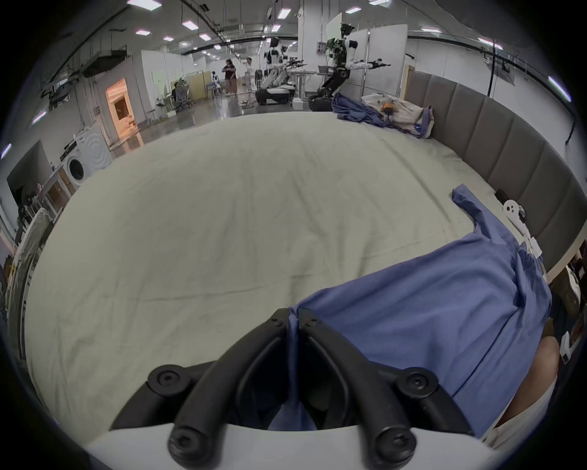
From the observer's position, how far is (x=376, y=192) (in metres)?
0.27

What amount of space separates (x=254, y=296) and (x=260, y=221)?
101 millimetres

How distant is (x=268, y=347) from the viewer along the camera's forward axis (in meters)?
0.07

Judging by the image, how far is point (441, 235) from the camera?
21.4 cm

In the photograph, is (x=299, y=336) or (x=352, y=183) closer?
(x=299, y=336)

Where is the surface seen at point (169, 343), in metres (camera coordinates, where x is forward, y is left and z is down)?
(0.123, 0.124, 0.108)

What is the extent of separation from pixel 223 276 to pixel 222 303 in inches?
1.20

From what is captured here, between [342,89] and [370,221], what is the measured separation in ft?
13.81

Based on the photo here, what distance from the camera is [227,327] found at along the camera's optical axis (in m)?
0.14

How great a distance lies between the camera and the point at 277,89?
2763 mm

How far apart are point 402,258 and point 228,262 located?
21.0 cm

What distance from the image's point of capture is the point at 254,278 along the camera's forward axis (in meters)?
0.17

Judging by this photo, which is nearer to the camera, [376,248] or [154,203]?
[376,248]

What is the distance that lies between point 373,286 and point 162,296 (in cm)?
22.4

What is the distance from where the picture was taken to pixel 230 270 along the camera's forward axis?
18.0 cm

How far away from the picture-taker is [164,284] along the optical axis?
6.46 inches

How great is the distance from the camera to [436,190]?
29.5 centimetres

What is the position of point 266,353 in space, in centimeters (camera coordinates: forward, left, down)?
(6.5, 1.2, 5.2)

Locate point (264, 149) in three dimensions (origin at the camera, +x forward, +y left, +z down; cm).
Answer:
(37.6, 6.8, -20.4)

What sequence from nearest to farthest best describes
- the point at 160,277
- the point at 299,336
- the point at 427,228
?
the point at 299,336, the point at 160,277, the point at 427,228

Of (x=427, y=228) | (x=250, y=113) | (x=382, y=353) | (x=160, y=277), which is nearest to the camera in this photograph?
(x=382, y=353)

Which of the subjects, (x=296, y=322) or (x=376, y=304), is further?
(x=376, y=304)

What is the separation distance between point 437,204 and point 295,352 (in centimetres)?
35.7
